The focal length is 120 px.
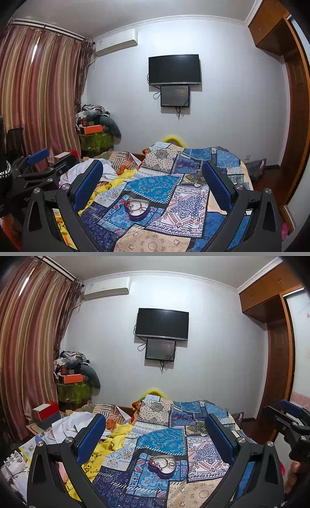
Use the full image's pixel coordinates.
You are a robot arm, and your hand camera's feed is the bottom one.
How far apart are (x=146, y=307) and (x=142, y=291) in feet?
1.100

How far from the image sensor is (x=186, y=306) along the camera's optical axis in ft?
4.975

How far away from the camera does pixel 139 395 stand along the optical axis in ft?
5.796

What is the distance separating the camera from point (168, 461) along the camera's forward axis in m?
0.356

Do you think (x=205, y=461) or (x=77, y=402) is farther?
(x=77, y=402)

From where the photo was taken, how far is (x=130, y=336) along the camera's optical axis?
163.0 cm

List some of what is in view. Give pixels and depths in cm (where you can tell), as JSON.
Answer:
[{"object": "purple heart-shaped jewelry box", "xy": [163, 466], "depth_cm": 33.4}, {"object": "wardrobe", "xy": [274, 353]}, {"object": "patchwork quilt", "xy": [205, 453], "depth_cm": 37.2}]

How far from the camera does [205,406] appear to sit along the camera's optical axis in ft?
3.311

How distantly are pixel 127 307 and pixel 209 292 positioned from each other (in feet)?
4.617

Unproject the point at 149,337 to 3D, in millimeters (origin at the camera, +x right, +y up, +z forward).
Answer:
(-79, 602, 1574)

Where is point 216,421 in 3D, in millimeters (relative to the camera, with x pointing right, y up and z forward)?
(55, -36, 93)

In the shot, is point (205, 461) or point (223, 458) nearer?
point (223, 458)

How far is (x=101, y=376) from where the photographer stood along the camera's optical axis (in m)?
1.741

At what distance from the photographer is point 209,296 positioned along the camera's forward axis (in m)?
1.459

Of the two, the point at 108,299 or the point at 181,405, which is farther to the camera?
the point at 108,299

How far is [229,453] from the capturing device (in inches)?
2.46

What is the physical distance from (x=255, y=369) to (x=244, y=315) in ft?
3.334

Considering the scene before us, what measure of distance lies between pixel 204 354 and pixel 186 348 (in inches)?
11.73
